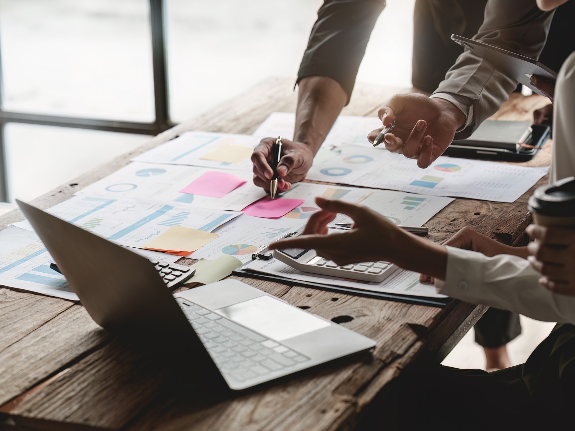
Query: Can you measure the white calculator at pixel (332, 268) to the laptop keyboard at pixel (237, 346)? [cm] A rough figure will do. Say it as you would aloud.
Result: nineteen centimetres
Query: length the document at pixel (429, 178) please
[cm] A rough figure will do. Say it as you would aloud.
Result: thirty-three centimetres
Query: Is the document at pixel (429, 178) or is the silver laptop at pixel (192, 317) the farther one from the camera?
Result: the document
